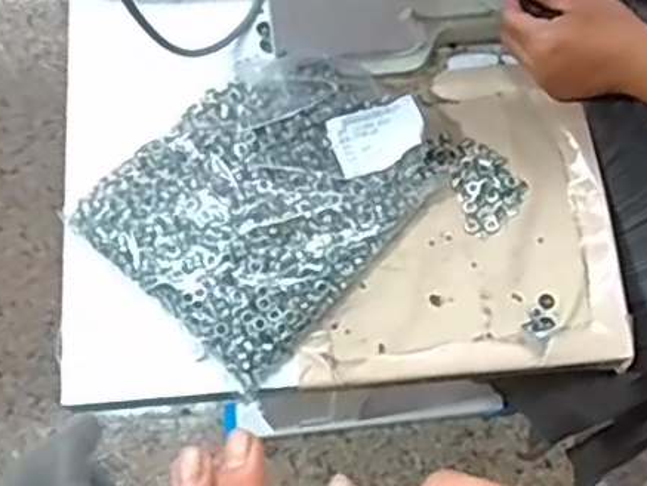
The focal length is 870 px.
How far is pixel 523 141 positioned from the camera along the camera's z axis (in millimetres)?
660

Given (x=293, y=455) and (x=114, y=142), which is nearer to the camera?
(x=114, y=142)

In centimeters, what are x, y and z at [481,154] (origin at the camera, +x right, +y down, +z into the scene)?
(12.0, -6.7, 65.0)

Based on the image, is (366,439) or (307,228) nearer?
(307,228)

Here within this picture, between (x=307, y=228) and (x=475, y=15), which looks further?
(x=475, y=15)

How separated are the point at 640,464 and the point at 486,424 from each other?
236 millimetres

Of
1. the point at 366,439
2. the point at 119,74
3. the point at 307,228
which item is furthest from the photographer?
the point at 366,439

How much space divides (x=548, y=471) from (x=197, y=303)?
836 mm

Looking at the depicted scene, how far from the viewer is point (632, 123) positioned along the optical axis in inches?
25.90

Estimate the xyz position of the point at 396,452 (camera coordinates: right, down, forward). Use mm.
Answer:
(108, 311, 1282)

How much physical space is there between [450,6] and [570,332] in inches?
10.73

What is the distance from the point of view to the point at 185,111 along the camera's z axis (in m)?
0.653

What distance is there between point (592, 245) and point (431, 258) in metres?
0.121

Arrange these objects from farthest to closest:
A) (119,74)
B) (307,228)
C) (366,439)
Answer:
(366,439) > (119,74) > (307,228)

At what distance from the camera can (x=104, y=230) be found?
2.038ft

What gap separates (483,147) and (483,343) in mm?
150

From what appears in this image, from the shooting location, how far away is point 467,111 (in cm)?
66.6

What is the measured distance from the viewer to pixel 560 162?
0.654 m

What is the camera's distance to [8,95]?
1.503m

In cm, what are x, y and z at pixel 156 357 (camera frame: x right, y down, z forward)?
(-11.6, 7.9, 60.6)

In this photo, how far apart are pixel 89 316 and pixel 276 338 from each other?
0.133m

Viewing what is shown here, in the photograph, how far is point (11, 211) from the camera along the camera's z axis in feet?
4.692

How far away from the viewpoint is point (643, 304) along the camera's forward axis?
2.140ft
